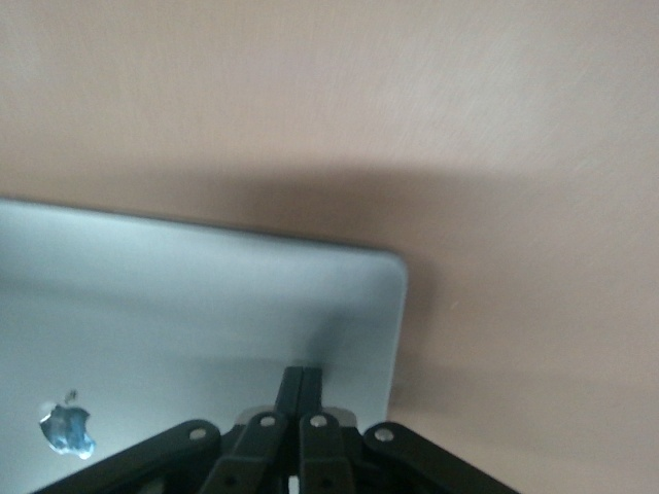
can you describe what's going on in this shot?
a flat silver device with a shiny apple logo and a rounded corner sits on a plain tan surface. a black gripper with visible screws reaches in from the bottom edge, over part of the device. soft shadows fall on the surface around it, and the rest of the view is empty.
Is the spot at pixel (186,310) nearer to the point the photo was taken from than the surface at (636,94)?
No.
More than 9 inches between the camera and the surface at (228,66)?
No.
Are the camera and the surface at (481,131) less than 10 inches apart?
Yes.
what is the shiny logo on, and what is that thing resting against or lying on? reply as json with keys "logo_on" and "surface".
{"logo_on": "silver laptop or similar apple device", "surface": "plain tan surface"}
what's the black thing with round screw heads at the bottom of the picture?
the robot's gripper
